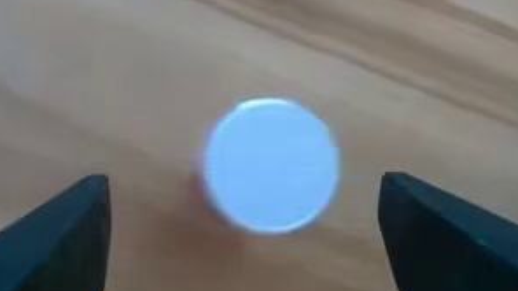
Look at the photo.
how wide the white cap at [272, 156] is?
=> around 2.6 cm
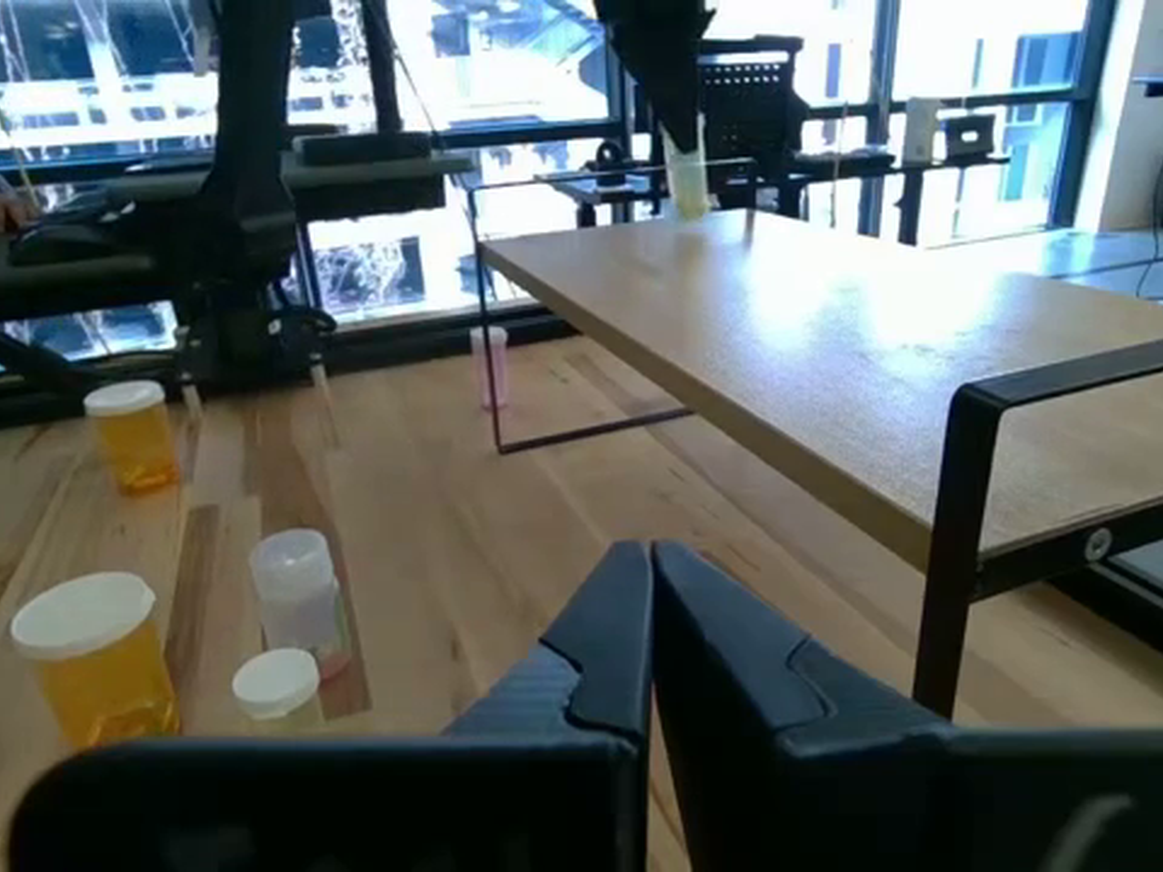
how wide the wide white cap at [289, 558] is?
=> around 3.1 cm
